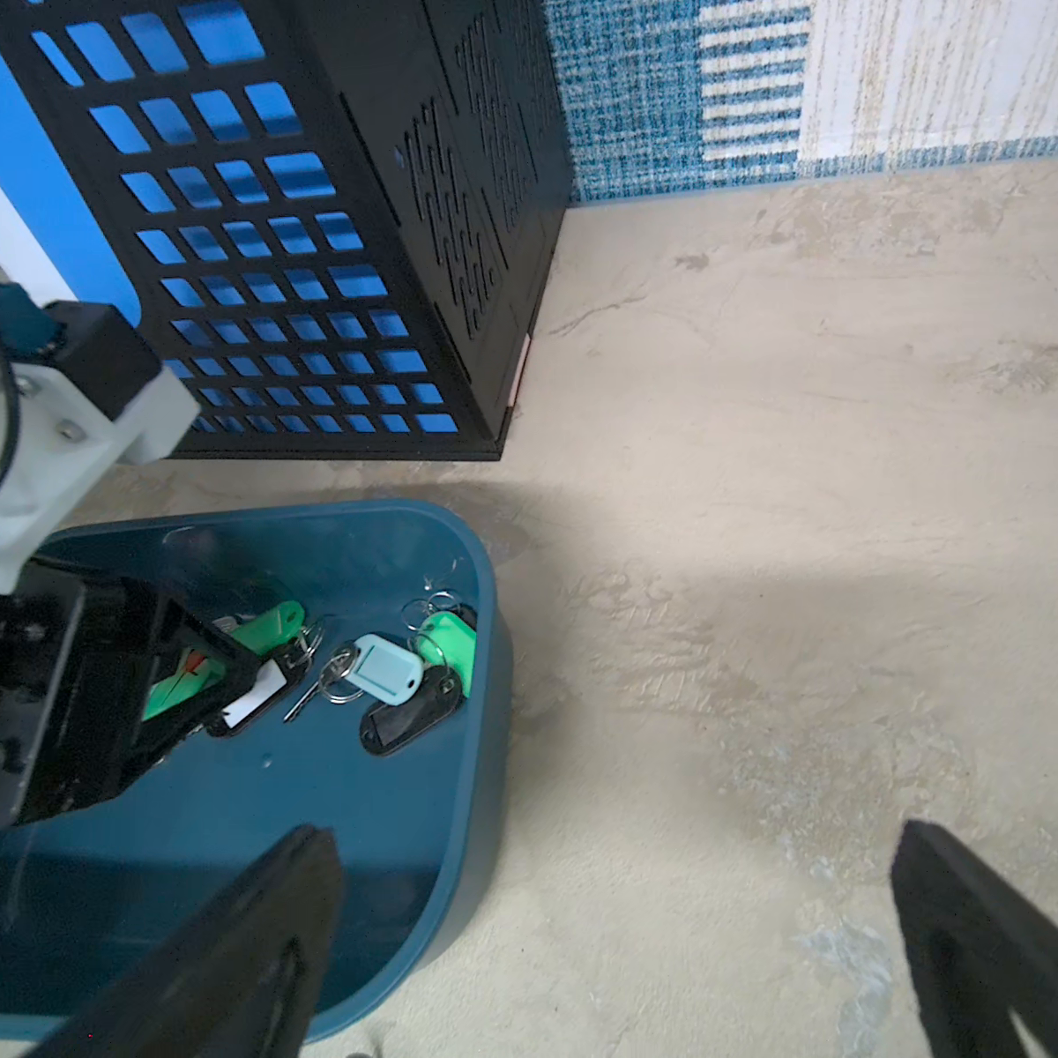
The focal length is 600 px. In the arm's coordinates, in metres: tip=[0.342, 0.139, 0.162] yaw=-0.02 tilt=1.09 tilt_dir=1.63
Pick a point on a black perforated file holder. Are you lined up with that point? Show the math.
Black perforated file holder: at (315, 156)
Spot straight below the gripper: (678, 929)
Gap right in the image ≈ -0.107 m
Gap up in the image ≈ 0.206 m
Image right, in the arm's axes = (cos(yaw), sin(yaw)) = (cos(-0.02), sin(-0.02)) = (1.000, -0.020)
Image up, in the arm's axes = (-sin(yaw), cos(yaw)) = (0.020, 1.000)
Move = gap right * image right + gap up * image up = -0.107 * (1.000, -0.020) + 0.206 * (0.020, 1.000) = (-0.103, 0.208) m
Goal = tip + move = (0.342, 0.139) + (-0.103, 0.208) = (0.239, 0.347) m
Distance to move = sqrt((-0.103)^2 + 0.208^2) = 0.232 m
Lined up (within 0.02 m)? 0.232 >= 0.02, so no
